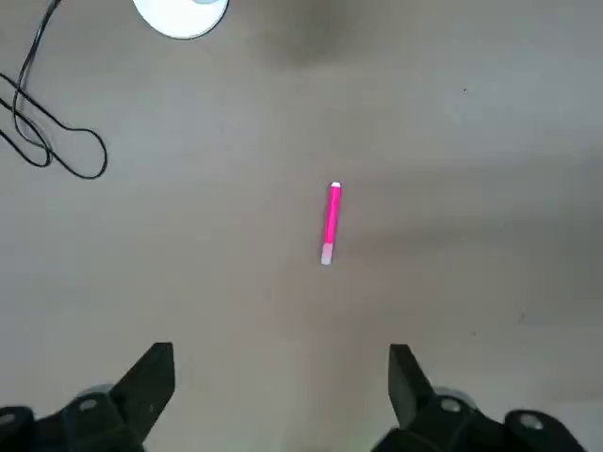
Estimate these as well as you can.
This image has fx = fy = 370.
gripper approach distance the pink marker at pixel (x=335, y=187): 16.6 in
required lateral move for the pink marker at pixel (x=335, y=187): right
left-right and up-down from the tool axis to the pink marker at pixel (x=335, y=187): right 2.0 in, up 2.6 in
